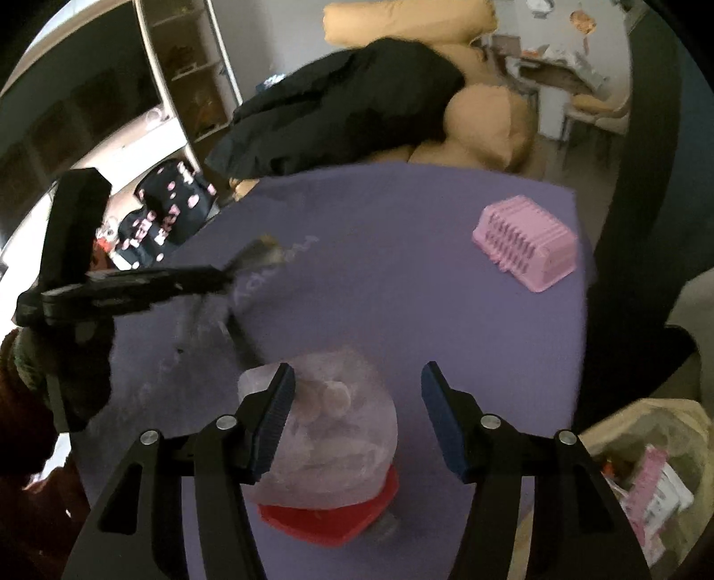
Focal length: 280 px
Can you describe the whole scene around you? You are looking over a covered table in a living area, with a small slotted basket, a red item under a pale translucent sheet, and another black gripper reaching in from the left. Behind the table, a dark garment lies over tan cushioned seating, with shelves to the left and a cluttered table further back. A lined bin holding rubbish stands at the lower right.
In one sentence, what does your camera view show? It shows your black gripper fingers over a table with a few items on it, a second gripper at the left, and a home interior in the background.
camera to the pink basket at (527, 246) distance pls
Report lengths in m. 0.169 m.
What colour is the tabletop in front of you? Bluish purple
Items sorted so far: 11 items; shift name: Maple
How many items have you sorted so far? I have sorted 11 items so far.
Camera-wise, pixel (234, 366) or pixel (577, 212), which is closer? Pixel (234, 366).
